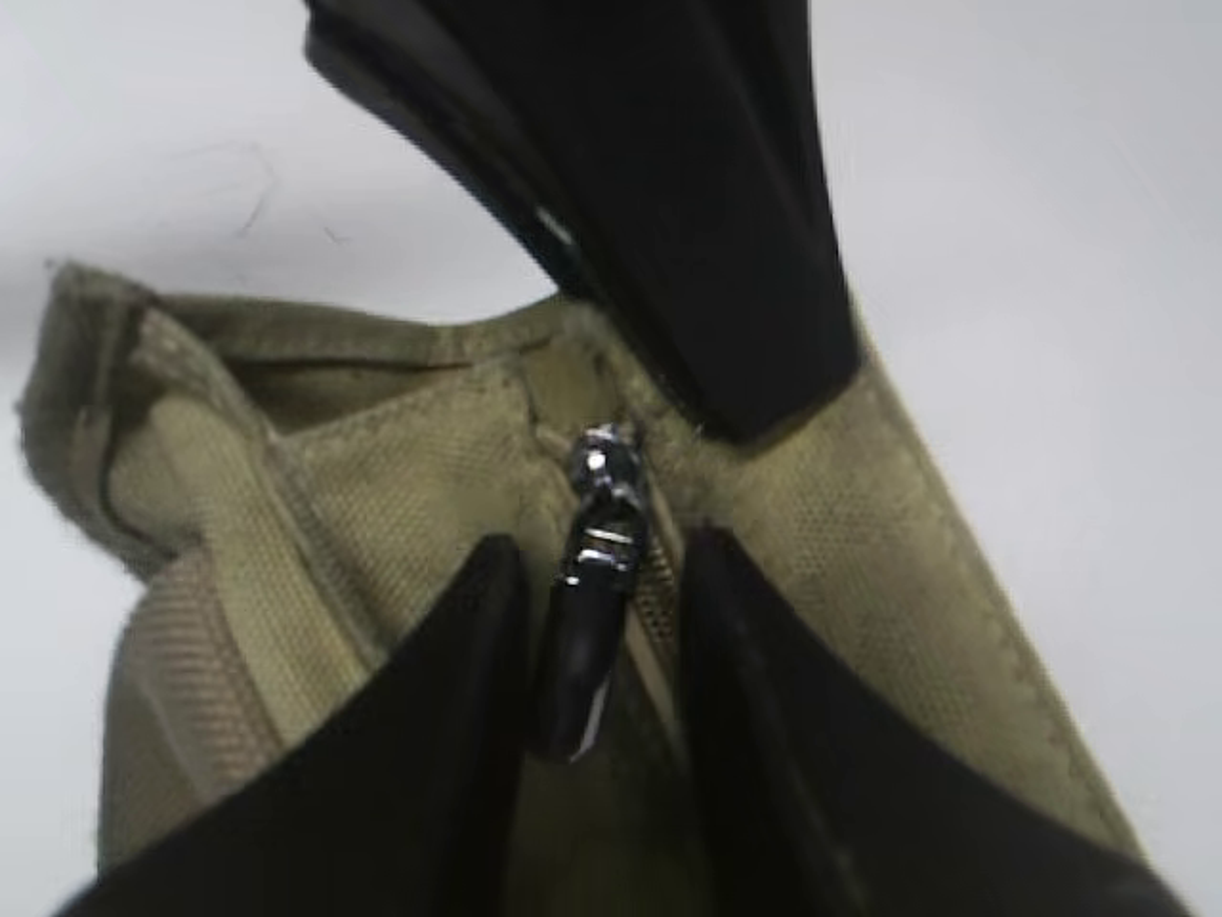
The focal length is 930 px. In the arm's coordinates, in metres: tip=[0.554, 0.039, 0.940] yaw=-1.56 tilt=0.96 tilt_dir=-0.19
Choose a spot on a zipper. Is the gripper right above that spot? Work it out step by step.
Zipper: at (608, 501)
Where the gripper would land: (600, 627)
Gap right in the image ~ 0.001 m
Gap up in the image ~ 0.017 m
Image right, in the arm's axes = (cos(yaw), sin(yaw)) = (cos(-1.56), sin(-1.56)) = (0.011, -1.000)
Image up, in the arm's axes = (-sin(yaw), cos(yaw)) = (1.000, 0.011)
Move = gap right * image right + gap up * image up = 0.001 * (0.011, -1.000) + 0.017 * (1.000, 0.011) = (0.017, -0.001) m
Target = tip + move = (0.554, 0.039) + (0.017, -0.001) = (0.571, 0.038) m
Length of the move = sqrt(0.017**2 + (-0.001)**2) = 0.017 m
Lined up (within 0.02 m)? 0.017 < 0.02, so yes
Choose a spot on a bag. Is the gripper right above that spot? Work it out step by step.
Bag: at (384, 497)
Where the gripper would land: (600, 627)
Gap right in the image ~ -0.029 m
Gap up in the image ~ 0.019 m
Image right, in the arm's axes = (cos(yaw), sin(yaw)) = (cos(-1.56), sin(-1.56)) = (0.011, -1.000)
Image up, in the arm's axes = (-sin(yaw), cos(yaw)) = (1.000, 0.011)
Move = gap right * image right + gap up * image up = -0.029 * (0.011, -1.000) + 0.019 * (1.000, 0.011) = (0.019, 0.029) m
Target = tip + move = (0.554, 0.039) + (0.019, 0.029) = (0.573, 0.068) m
Length of the move = sqrt(0.019**2 + 0.029**2) = 0.035 m
Lined up (within 0.02 m)? 0.035 >= 0.02, so no
